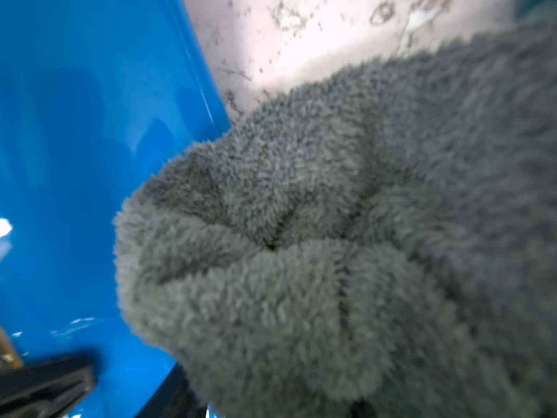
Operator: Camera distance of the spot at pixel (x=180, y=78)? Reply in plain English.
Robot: The z-distance from the camera to the spot at pixel (x=180, y=78) is 0.088 m.
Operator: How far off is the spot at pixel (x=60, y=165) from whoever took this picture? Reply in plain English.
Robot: Seen from the camera, the spot at pixel (x=60, y=165) lies at a depth of 0.084 m.
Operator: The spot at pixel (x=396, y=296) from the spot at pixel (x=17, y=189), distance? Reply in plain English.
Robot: distance from the spot at pixel (x=396, y=296) to the spot at pixel (x=17, y=189) is roughly 0.138 m
